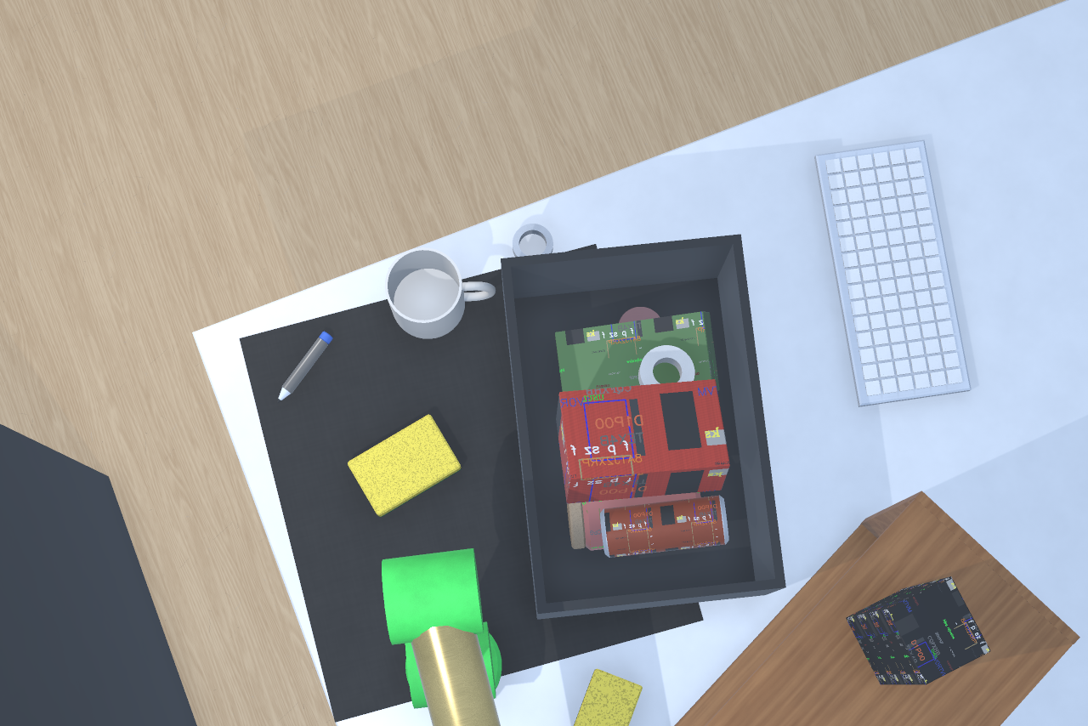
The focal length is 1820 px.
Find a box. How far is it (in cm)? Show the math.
Location: (642, 441)
Edge pixels: (559, 448), (724, 433)
Size in pixels = √((724 − 559)² + (448 − 433)²) = 166 px
Actual size ≈ 17.3 cm
Depth = focal length × actual size ÷ size in pixels = 1820 × 17.3 ÷ 166 = 189.7 cm
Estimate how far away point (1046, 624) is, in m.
1.76
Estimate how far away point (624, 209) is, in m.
2.14
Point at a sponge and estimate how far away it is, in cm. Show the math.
Location: (404, 465)
Edge pixels: (363, 490), (446, 441)
Size in pixels = √((446 − 363)² + (490 − 441)²) = 96 px
Actual size ≈ 10.8 cm
Depth = focal length × actual size ÷ size in pixels = 1820 × 10.8 ÷ 96 = 204.8 cm
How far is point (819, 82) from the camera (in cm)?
290.8
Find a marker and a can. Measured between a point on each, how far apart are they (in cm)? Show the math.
Marker: pixel (305, 365), depth ≈ 209.1 cm
Can: pixel (664, 526), depth ≈ 193.9 cm
Gap in the image plane ≈ 43.7 cm
Depth gap = 209.1 − 193.9 = 15.2 cm
Total distance = √(gap in the image plane² + depth gap²) = √(43.7² + 15.2²) = 46.3 cm
